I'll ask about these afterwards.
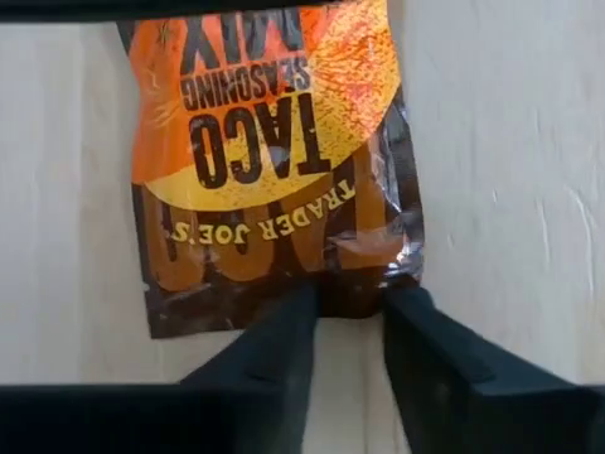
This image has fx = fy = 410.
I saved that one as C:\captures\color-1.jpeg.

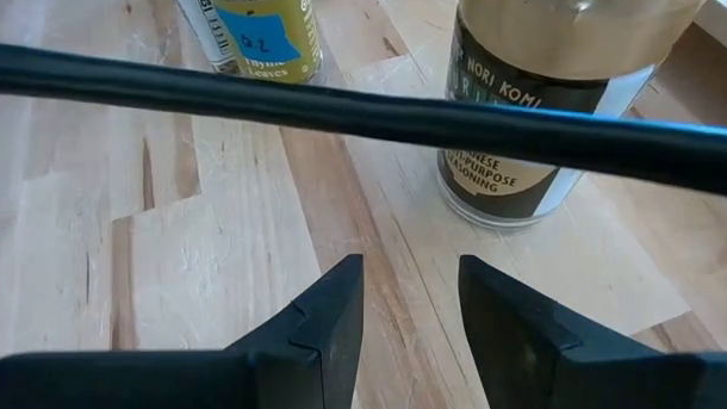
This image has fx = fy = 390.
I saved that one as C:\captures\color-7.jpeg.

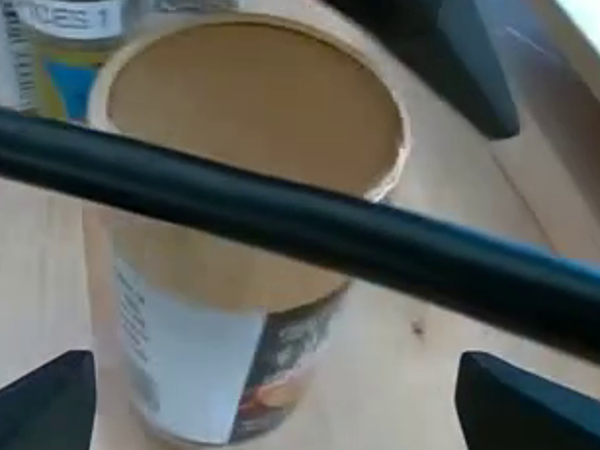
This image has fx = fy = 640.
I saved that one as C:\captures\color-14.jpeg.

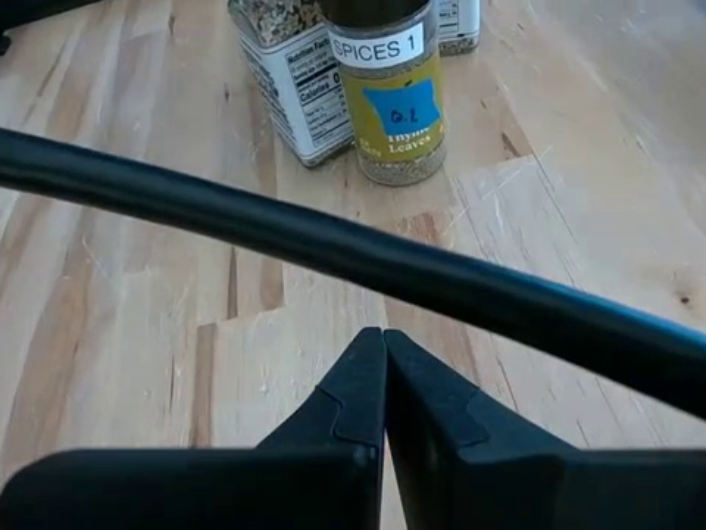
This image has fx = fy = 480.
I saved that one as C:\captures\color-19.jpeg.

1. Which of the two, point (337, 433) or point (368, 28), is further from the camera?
point (368, 28)
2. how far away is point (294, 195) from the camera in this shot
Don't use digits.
twenty-five centimetres
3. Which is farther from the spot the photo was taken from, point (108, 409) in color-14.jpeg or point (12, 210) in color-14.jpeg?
point (12, 210) in color-14.jpeg
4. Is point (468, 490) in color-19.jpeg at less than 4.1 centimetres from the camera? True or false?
false
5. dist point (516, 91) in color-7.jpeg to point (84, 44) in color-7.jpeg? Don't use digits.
twenty-eight centimetres
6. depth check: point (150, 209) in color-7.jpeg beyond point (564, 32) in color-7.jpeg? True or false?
true
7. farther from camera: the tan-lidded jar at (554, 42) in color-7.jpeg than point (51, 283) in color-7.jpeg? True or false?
false
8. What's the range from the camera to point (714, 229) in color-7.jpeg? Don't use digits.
sixteen centimetres
